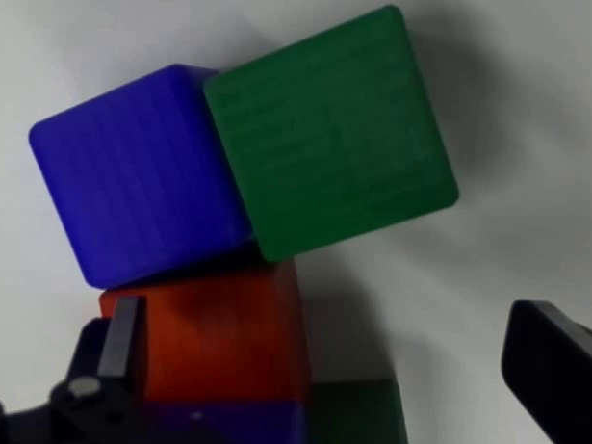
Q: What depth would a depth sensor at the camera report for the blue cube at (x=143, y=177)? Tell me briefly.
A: It's 170 mm away.
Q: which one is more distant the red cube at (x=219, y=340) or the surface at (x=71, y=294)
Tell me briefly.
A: Probably the surface at (x=71, y=294).
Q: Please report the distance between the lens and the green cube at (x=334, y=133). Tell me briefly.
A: 164 mm or so.
